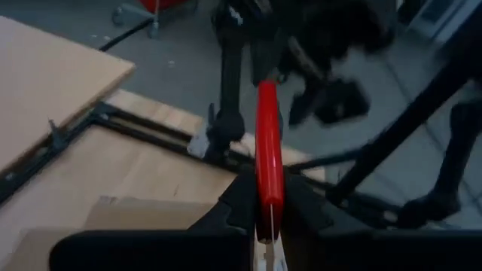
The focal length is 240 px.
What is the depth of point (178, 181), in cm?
63.4
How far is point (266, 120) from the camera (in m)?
0.115
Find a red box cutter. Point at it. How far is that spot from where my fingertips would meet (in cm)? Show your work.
Where the fingertips would meet: at (265, 180), depth ≈ 11.0 cm
Red box cutter: at (269, 177), depth ≈ 9.1 cm
Ahead = object depth - fingertip depth = 9.1 - 11.0 = -1.9 cm
Right of the fingertips ≈ 0.0 cm
Down from the fingertips ≈ -0.4 cm
Straight-line distance = sqrt(ahead^2 + right^2 + down^2) = sqrt((-1.9)^2 + 0.0^2 + (-0.4)^2) = 1.9 cm
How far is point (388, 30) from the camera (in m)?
0.234
